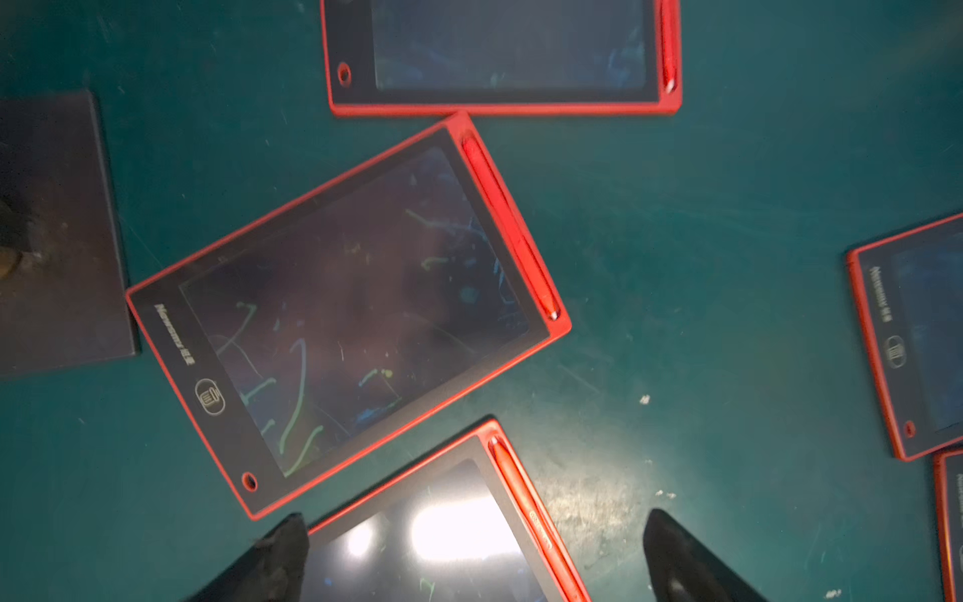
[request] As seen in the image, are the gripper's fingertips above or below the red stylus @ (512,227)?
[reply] Below.
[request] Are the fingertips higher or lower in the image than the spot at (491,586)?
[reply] Higher.
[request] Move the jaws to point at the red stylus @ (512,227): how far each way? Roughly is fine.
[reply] Right 23 mm, then up 45 mm.
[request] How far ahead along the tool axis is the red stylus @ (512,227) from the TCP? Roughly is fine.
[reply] About 150 mm.
